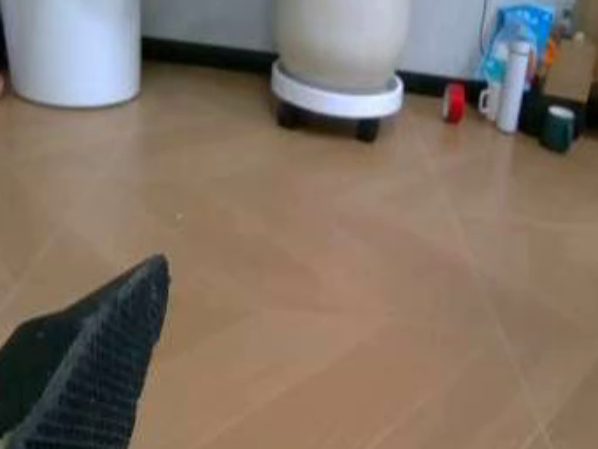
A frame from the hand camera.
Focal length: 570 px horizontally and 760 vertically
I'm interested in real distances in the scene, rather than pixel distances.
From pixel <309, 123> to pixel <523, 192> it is 25.3in.
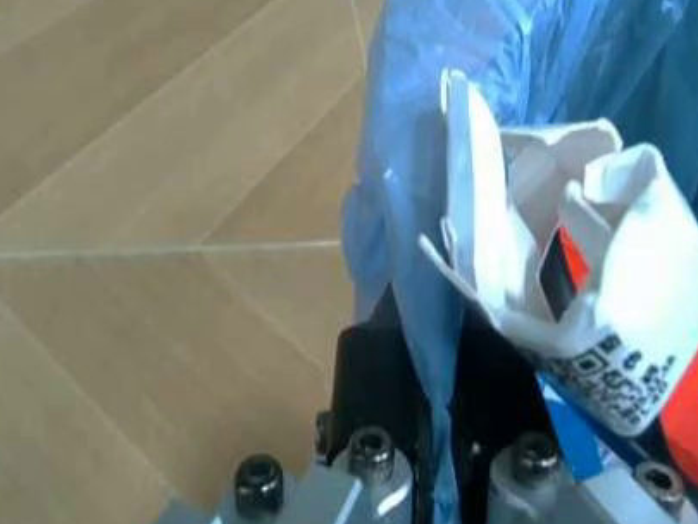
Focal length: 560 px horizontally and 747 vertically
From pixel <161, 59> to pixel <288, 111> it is 5.9in.
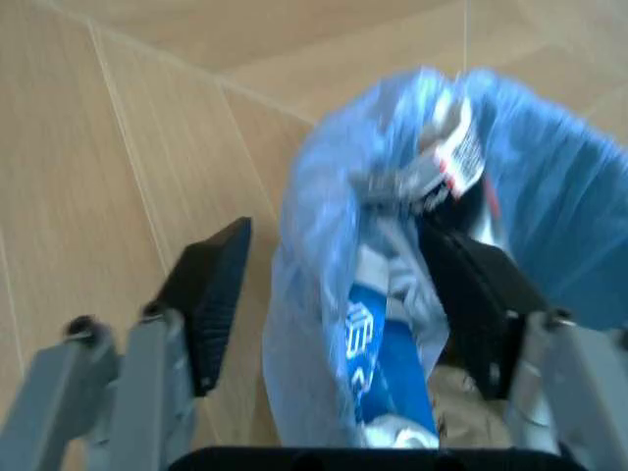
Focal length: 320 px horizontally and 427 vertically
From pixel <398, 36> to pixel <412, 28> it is 1.6in.
